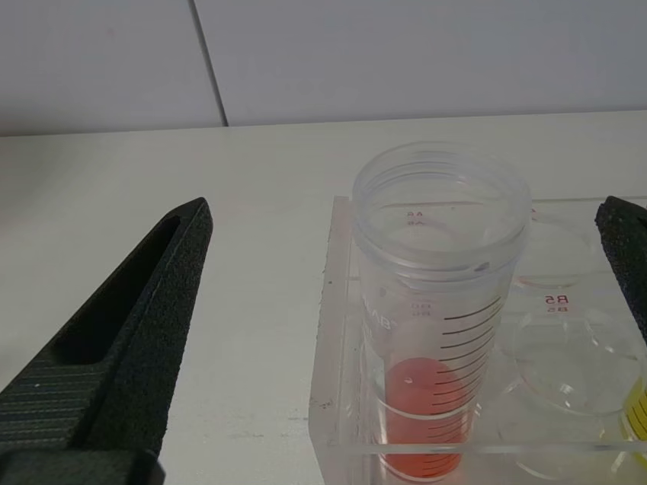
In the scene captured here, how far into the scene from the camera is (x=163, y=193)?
310 millimetres

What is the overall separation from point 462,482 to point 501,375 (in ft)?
0.144

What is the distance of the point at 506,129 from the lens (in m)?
0.317

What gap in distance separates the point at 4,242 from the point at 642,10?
39.7 centimetres

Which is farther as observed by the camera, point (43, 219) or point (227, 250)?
point (43, 219)

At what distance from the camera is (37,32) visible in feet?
1.062

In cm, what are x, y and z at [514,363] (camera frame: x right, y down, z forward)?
(7.5, 4.8, 18.9)

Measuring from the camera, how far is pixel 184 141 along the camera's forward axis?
1.150 ft

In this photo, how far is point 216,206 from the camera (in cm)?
29.4

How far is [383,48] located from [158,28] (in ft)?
0.469

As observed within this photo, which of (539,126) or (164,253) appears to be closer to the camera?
(164,253)

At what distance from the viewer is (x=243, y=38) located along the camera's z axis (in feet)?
1.031

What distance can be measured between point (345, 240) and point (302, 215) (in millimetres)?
34

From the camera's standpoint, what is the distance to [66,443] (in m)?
0.063

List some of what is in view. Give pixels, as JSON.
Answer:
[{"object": "clear rack", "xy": [335, 384]}]

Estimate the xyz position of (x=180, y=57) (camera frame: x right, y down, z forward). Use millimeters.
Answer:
(-93, -122, 328)

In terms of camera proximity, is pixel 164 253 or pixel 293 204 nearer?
pixel 164 253

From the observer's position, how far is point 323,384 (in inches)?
7.73
